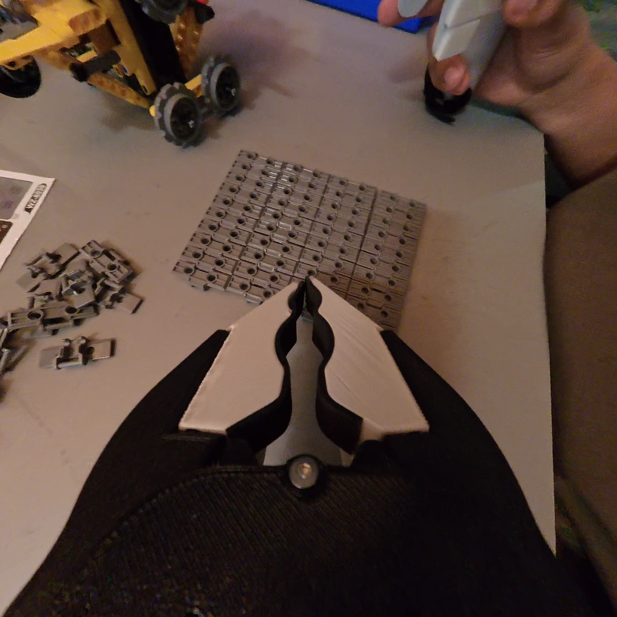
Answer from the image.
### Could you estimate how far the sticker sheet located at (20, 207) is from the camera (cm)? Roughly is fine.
19cm

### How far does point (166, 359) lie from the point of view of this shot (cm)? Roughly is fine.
16cm

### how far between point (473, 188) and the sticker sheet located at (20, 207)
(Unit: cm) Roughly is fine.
35cm

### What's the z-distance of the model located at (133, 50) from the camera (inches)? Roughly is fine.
7in

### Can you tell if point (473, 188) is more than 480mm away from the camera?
Nope

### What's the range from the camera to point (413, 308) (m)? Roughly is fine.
0.18m

